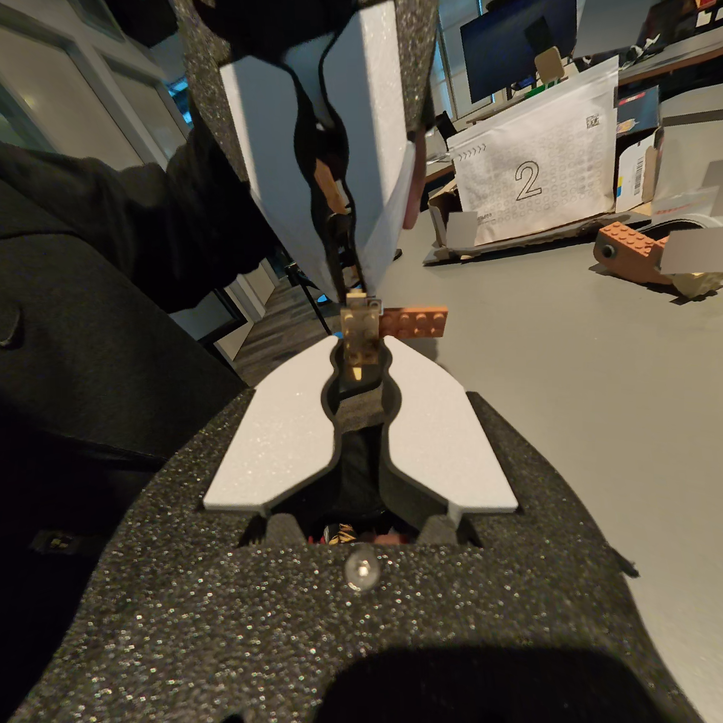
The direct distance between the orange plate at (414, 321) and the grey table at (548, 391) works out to 11.8 centimeters.
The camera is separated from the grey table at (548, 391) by 20.3 centimeters.
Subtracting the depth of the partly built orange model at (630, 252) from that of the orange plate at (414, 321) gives -9.2 centimeters.
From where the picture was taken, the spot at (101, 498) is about 17.0 centimeters away.
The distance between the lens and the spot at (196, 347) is 28.9 centimeters.
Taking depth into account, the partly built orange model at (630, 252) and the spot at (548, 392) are 14.8 centimeters apart.
